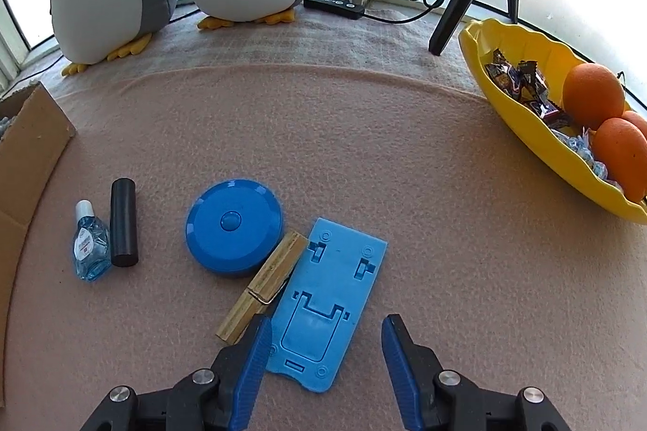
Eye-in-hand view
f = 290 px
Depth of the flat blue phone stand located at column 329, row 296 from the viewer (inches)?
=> Around 5.1in.
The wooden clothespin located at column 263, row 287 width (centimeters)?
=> About 1.3cm.
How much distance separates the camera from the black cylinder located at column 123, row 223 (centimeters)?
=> The black cylinder located at column 123, row 223 sits about 13.2cm away.
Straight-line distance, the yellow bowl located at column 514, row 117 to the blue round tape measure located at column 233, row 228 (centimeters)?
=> It's about 17.3cm.
